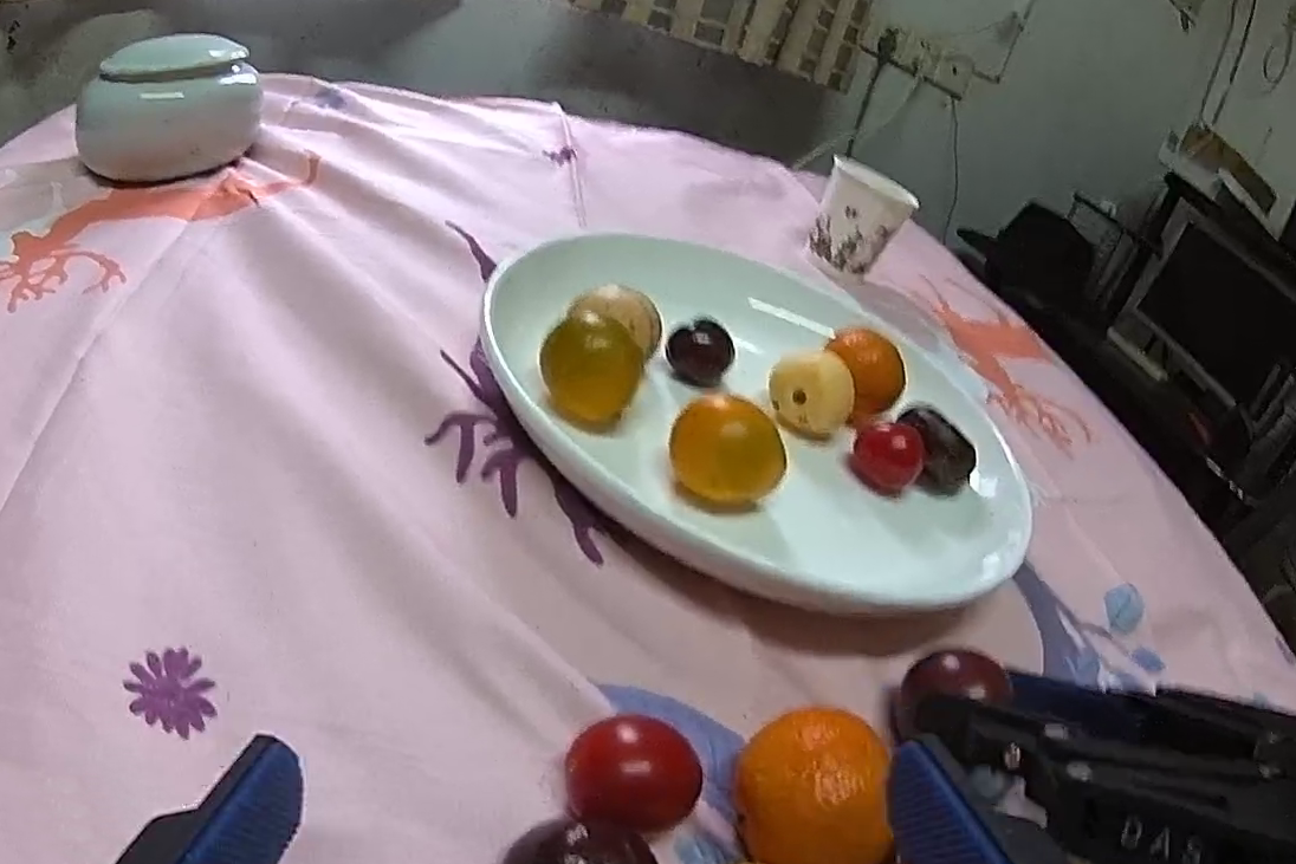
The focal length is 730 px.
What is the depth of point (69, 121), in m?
0.414
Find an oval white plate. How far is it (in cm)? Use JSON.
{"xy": [824, 543], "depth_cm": 26.7}
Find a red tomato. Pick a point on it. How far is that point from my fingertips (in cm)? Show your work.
Where the fingertips would meet: pixel (589, 722), depth ≈ 13.1 cm
Red tomato: pixel (634, 772), depth ≈ 15.9 cm
Forward = object depth - fingertip depth = 15.9 - 13.1 = 2.8 cm
Right of the fingertips ≈ 1.0 cm
Down from the fingertips ≈ 2.0 cm
Total distance = sqrt(forward^2 + right^2 + down^2) = sqrt(2.8^2 + 1.0^2 + 2.0^2) = 3.6 cm
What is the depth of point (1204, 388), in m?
1.087
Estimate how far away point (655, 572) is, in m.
0.231
